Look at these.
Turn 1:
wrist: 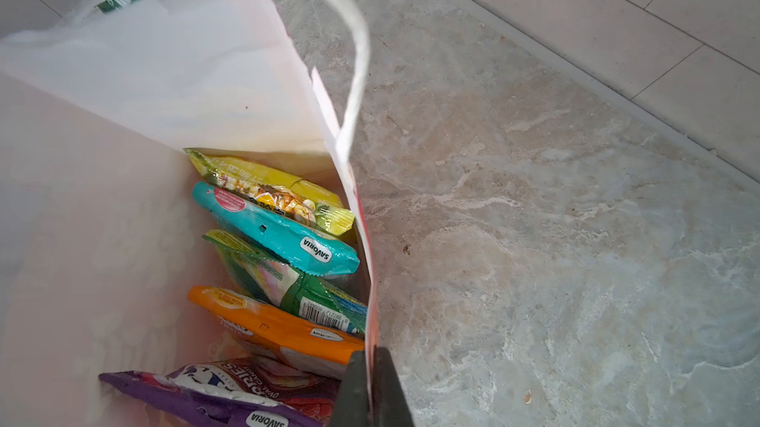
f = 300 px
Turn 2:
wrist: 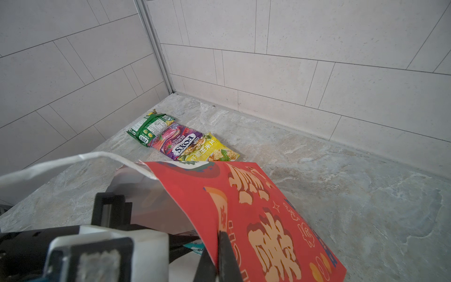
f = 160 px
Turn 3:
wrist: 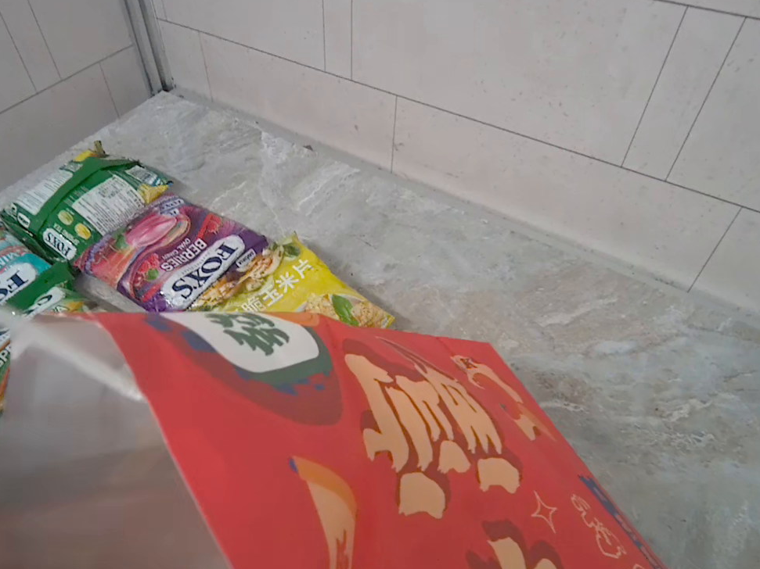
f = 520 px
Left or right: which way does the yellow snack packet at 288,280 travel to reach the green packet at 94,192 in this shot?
left

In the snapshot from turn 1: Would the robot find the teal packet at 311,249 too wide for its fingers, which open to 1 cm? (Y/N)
Y

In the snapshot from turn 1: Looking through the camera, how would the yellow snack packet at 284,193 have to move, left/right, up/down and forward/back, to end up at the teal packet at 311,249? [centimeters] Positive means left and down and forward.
[-1.9, +3.5, -0.5]

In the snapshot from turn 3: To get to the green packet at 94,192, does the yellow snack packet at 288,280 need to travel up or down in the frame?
up

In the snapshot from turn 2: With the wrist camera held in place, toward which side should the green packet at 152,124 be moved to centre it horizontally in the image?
right

